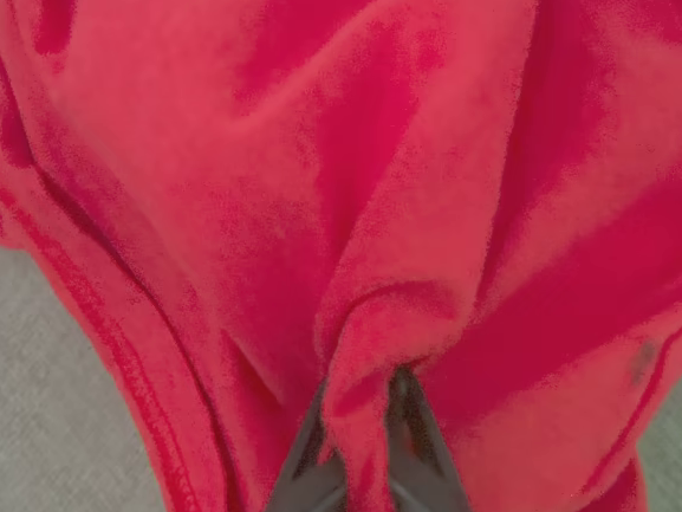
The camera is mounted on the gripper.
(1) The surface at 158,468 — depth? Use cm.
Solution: 13.4
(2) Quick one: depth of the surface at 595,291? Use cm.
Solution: 11.3
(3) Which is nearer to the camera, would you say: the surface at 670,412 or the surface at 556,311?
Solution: surface at 556,311
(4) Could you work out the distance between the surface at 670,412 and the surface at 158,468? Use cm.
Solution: 12.0
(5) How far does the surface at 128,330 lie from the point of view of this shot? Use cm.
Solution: 13.3
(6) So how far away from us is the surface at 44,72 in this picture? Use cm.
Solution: 12.5
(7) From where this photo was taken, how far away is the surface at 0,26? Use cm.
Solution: 13.7
